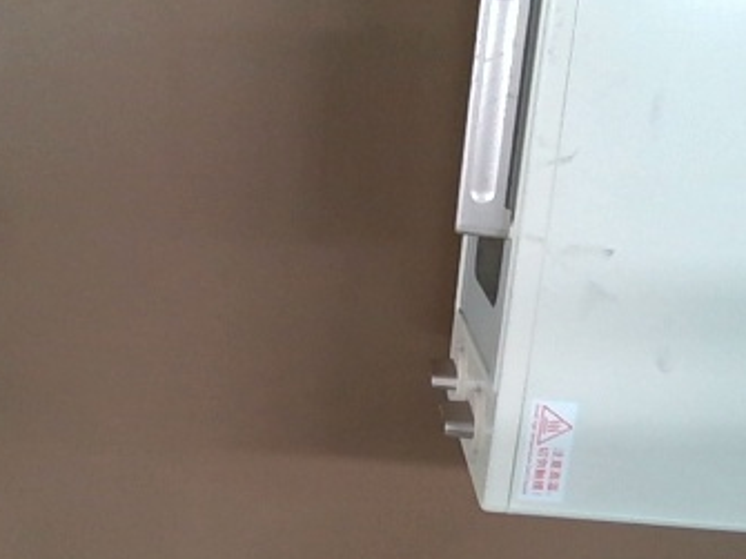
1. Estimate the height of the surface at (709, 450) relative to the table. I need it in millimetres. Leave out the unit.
208
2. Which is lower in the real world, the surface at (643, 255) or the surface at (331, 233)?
surface at (331, 233)
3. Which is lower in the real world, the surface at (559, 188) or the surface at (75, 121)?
surface at (75, 121)
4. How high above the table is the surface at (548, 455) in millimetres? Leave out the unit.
207
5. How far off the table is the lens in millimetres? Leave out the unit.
610
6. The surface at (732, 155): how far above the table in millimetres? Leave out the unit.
209
